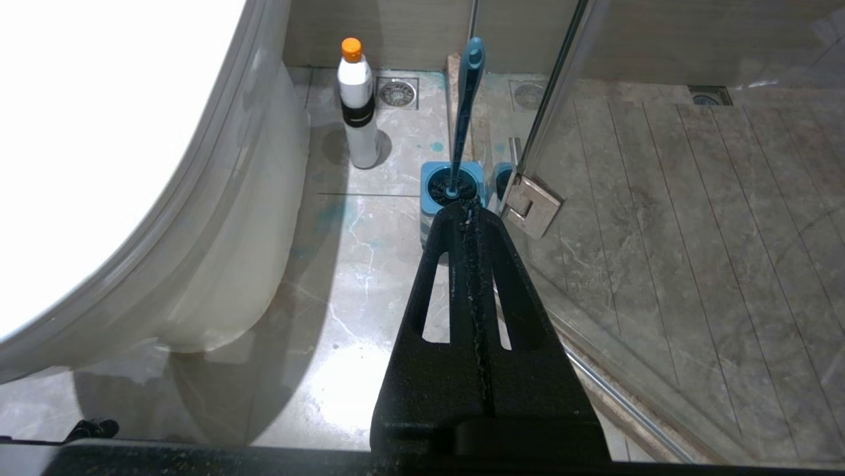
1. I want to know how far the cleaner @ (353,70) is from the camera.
66.0 centimetres
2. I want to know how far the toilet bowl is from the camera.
34.1 centimetres
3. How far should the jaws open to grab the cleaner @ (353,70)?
5.6 centimetres
